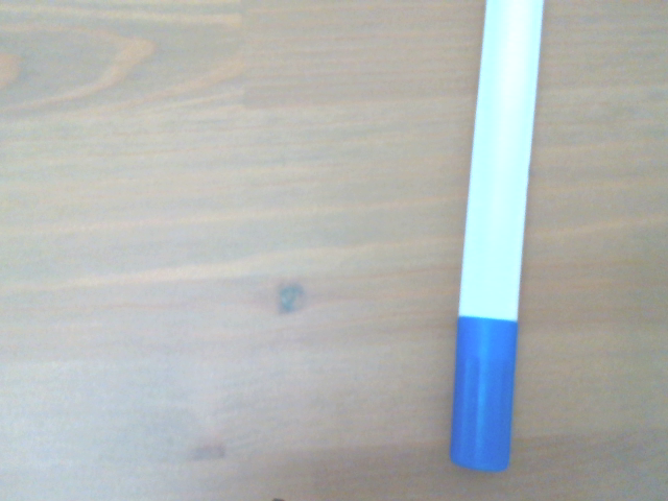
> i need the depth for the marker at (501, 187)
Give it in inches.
Around 6.5 inches.
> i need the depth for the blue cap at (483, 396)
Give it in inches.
Around 6.3 inches.
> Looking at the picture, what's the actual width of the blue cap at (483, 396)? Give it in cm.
Around 1.5 centimetres.
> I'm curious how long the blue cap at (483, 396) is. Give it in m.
Around 0.037 metres.
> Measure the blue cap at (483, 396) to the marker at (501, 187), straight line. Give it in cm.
Around 5.4 centimetres.
